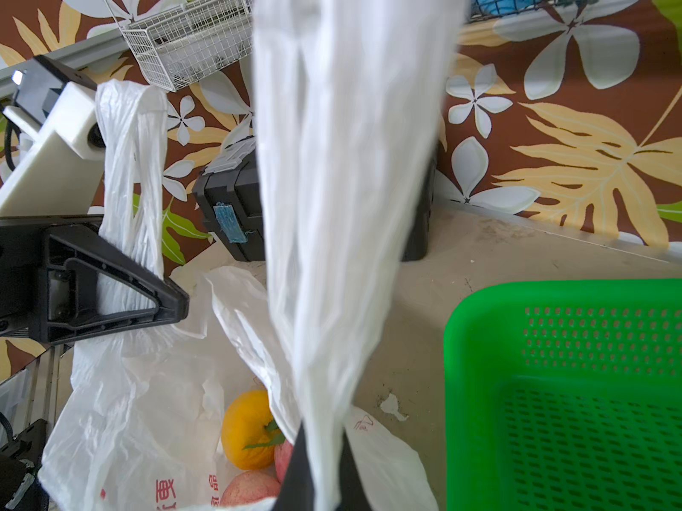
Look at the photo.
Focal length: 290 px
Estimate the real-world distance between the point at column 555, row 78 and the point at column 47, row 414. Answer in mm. 881 mm
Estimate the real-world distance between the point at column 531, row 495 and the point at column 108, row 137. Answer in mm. 372 mm
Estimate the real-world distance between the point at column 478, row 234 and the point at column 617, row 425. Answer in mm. 267 mm
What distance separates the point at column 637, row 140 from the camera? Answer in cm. 35.2 cm
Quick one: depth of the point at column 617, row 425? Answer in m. 0.262 m
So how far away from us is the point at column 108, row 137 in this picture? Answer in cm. 13.7 cm
